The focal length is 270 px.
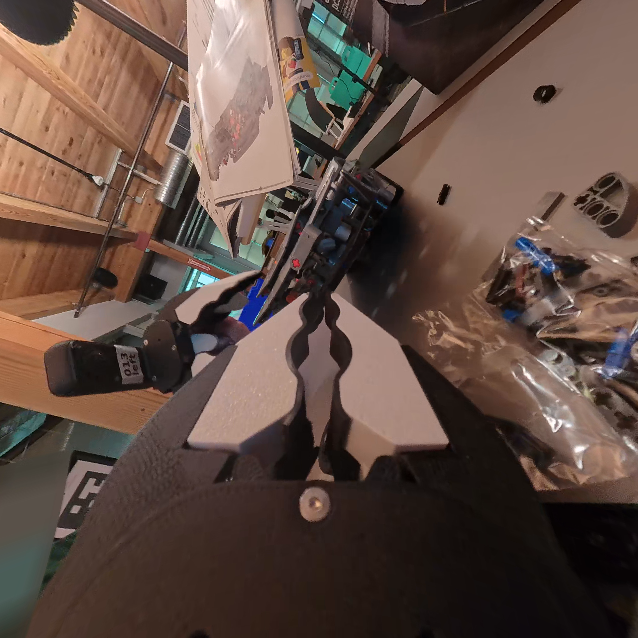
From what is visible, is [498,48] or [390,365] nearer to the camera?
[390,365]

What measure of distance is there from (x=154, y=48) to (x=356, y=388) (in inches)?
55.03

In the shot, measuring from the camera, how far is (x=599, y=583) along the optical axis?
6.9cm

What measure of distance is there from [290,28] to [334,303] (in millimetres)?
364

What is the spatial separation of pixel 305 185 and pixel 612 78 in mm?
396

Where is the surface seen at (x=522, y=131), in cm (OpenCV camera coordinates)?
(12.7, -11.7, 16.6)

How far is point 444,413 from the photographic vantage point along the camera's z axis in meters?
0.071

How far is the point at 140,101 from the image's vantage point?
4.008 meters

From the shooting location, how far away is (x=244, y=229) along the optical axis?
55.3 cm

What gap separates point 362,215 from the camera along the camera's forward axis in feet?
0.546

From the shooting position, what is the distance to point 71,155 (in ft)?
10.709

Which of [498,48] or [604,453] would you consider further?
[498,48]

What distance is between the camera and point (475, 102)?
0.771 feet

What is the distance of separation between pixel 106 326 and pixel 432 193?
4922 mm

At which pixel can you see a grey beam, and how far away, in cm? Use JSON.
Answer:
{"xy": [604, 203], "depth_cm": 10.0}

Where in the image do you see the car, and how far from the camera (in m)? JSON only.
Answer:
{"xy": [321, 235], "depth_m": 0.153}

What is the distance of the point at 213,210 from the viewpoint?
67.9cm

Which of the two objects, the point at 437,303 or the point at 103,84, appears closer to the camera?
the point at 437,303

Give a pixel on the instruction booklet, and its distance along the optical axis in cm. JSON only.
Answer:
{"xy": [241, 103], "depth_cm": 37.6}

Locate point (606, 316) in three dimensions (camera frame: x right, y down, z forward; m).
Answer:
(0.092, -0.001, 0.086)
